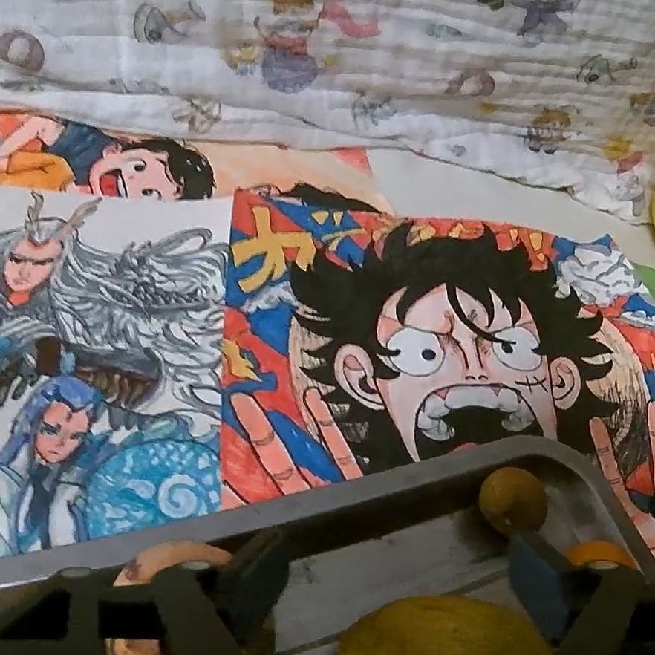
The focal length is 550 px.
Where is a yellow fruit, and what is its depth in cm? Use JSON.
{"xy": [446, 642], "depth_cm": 14.6}
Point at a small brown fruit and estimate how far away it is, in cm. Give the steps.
Pixel: (515, 497)
Edge pixels: (478, 507), (546, 493)
Span in pixels = sqrt((546 - 478)^2 + (507 - 493)^2) = 69 px
Real span ≈ 2.9 cm
Distance from the camera = focal length * real span / span in pixels = 550 * 2.9 / 69 = 23.1 cm
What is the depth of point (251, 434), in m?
0.219
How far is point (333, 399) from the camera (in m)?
0.242
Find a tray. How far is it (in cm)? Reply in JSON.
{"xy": [610, 509], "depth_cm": 23.1}
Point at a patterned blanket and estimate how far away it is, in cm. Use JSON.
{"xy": [320, 26], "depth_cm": 28.3}
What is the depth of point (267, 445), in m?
0.219
